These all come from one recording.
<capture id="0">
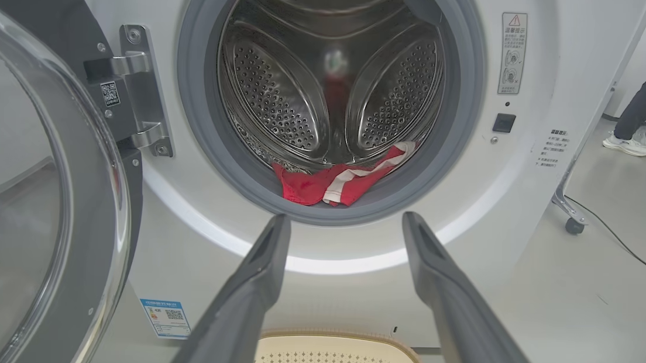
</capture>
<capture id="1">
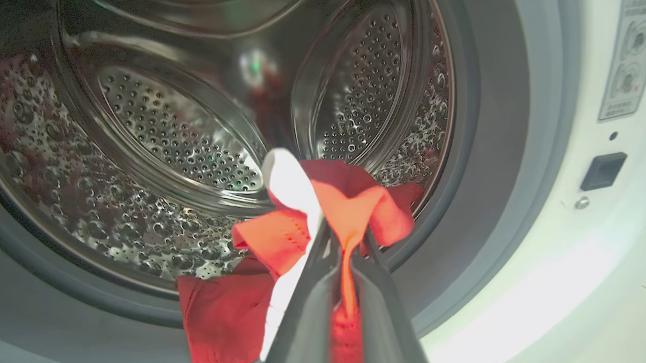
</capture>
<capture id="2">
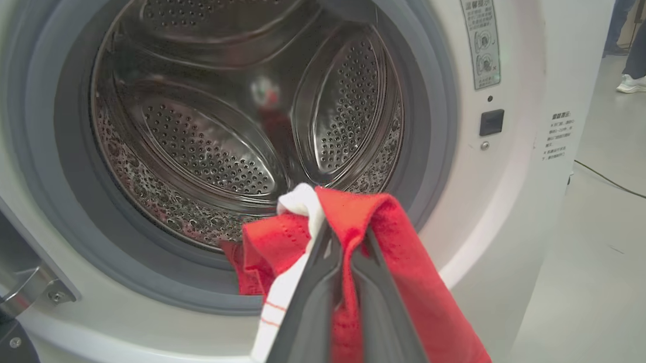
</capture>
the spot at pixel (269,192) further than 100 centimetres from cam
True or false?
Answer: False
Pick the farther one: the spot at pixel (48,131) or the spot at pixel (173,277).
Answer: The spot at pixel (173,277) is further.
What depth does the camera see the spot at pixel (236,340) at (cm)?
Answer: Its depth is about 27.0 centimetres.
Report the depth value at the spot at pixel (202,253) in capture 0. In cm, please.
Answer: Looks like 36.1 centimetres.
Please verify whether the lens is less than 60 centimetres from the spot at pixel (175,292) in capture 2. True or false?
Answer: True
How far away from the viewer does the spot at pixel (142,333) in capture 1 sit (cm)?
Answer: 20.8 centimetres.
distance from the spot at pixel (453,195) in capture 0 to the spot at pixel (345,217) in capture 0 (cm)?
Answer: It comes to 12.5 centimetres.
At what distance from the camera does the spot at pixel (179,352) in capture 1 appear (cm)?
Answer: Somewhere near 20.5 centimetres.
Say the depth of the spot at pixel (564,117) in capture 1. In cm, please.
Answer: Approximately 11.0 centimetres.
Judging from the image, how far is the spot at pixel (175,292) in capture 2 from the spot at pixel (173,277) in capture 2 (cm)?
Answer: Best guess: 1.3 centimetres.
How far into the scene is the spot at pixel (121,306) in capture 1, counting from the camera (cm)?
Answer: 21.7 centimetres, roughly.
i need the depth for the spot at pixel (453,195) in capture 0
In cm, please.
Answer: Around 31.6 centimetres.
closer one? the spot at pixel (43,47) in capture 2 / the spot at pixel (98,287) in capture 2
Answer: I'd say the spot at pixel (43,47) in capture 2.
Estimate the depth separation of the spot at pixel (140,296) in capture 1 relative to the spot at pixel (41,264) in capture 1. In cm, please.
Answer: Just about 3.8 centimetres.
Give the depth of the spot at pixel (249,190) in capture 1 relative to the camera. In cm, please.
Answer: Approximately 47.2 centimetres.
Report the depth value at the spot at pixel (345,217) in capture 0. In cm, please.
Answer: The depth is 34.3 centimetres.
